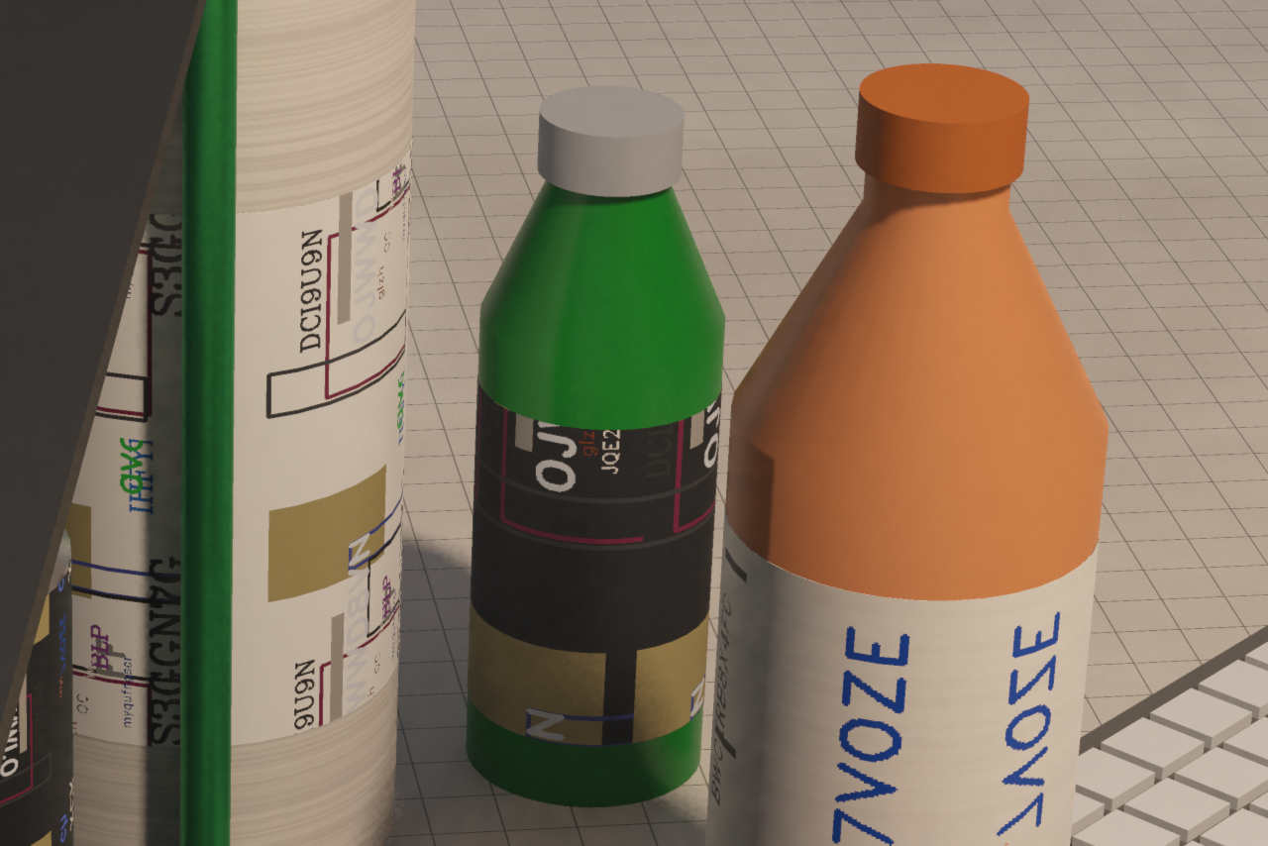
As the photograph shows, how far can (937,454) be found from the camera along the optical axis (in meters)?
0.812

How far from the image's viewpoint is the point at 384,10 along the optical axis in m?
0.890

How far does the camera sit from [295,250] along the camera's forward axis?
0.892 metres

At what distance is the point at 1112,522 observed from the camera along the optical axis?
3.731ft

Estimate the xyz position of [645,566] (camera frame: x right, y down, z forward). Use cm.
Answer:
(0.2, 3.0, 97.5)

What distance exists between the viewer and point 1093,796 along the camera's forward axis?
97.8cm

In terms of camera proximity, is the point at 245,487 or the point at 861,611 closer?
the point at 861,611

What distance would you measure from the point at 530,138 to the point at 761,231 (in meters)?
0.093

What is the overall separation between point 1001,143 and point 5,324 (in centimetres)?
19.7

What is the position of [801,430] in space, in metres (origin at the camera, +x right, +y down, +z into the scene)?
(0.030, 0.001, 0.820)

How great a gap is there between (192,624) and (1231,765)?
0.763 feet

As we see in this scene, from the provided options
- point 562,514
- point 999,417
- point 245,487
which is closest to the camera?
point 999,417

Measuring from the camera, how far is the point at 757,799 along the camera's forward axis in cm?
85.0

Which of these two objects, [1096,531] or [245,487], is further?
[245,487]

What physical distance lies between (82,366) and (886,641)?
0.194m

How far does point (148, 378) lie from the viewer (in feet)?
2.941

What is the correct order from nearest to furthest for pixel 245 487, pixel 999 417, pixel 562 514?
pixel 999 417 < pixel 245 487 < pixel 562 514

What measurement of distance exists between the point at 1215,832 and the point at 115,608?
233 millimetres

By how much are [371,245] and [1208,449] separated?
338 mm

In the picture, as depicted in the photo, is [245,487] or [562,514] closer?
[245,487]

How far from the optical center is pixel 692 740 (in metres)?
1.007

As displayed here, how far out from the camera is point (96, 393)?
68.3 centimetres

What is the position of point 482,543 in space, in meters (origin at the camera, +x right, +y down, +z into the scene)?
(-0.032, 0.026, 0.987)
